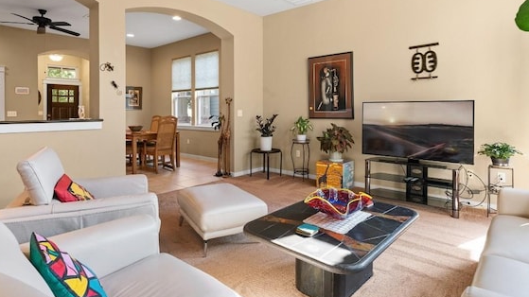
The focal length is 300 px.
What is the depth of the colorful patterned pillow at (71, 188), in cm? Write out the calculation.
Opposite edges: (61, 175), (92, 199)
True size ≈ 26.9 cm
Apparent size = √((92 - 61)² + (199 - 175)²) = 39 px
Depth = focal length · true size / apparent size = 300 · 26.9 / 39 = 206.9 cm
